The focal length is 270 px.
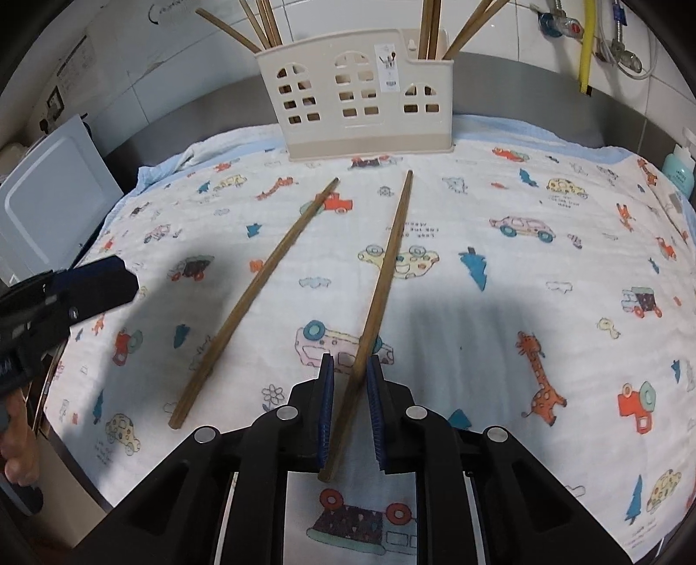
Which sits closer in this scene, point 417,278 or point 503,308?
point 503,308

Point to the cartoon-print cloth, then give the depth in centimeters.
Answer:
(543, 278), 14.1 centimeters

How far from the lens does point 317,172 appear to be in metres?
0.26

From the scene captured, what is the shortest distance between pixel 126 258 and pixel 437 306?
1.120 ft

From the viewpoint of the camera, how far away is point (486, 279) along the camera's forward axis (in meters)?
0.15

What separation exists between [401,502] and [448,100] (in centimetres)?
31.5

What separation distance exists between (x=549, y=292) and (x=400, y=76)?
0.22 m

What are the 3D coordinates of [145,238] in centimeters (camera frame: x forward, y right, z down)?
(26.0, -25.2, -7.2)

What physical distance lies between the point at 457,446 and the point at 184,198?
380 mm

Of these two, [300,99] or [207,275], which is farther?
[300,99]

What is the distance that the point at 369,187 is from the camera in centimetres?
22.2

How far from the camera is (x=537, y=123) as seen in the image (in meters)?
0.27

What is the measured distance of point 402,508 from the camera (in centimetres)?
8.8

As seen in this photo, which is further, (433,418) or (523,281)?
(523,281)

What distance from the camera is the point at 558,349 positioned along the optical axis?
0.11m

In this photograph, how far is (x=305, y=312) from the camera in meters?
0.16

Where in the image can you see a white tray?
[47,204]

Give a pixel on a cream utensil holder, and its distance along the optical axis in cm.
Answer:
(357,95), 20.7 cm

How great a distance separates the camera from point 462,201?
193mm

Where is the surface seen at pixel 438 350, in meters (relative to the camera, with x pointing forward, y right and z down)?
(0.130, 0.046, 0.028)
